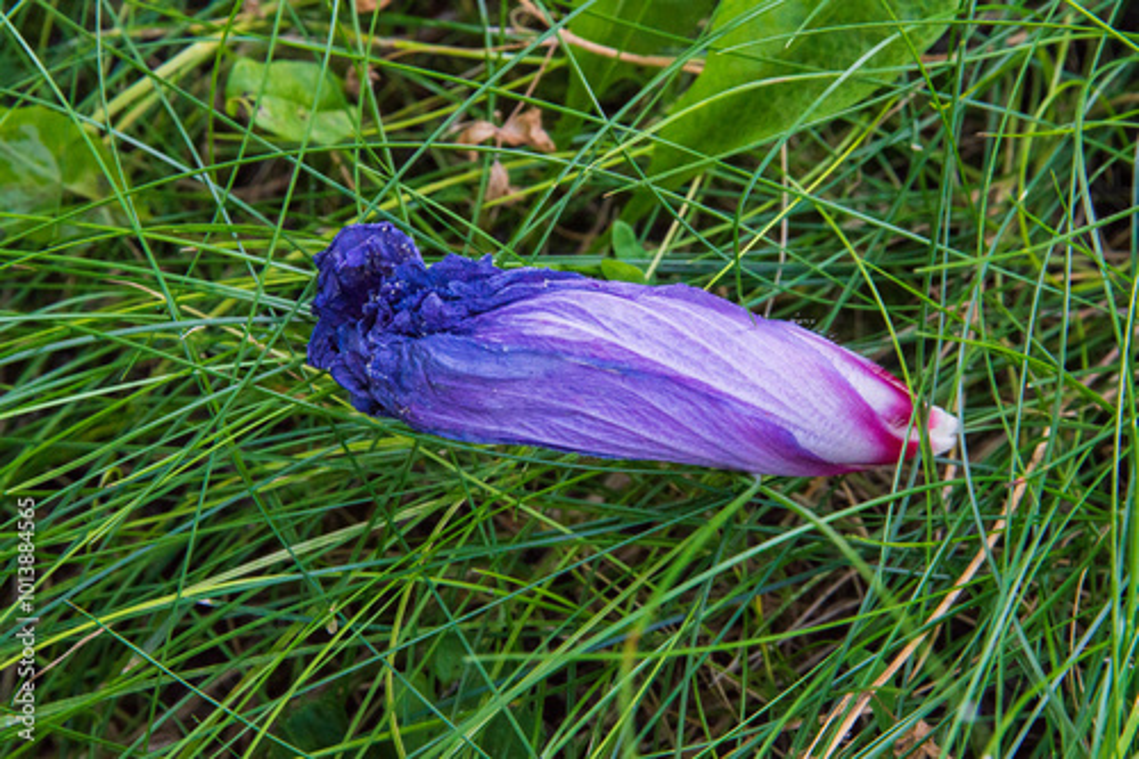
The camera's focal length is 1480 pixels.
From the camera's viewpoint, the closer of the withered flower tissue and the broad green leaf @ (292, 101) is the withered flower tissue.
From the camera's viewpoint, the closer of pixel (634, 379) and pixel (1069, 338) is pixel (634, 379).
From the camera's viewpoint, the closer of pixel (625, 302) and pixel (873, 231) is pixel (625, 302).
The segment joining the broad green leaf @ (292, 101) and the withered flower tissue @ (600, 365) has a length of 2.4 in.
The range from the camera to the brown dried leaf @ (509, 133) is 6.4 in.
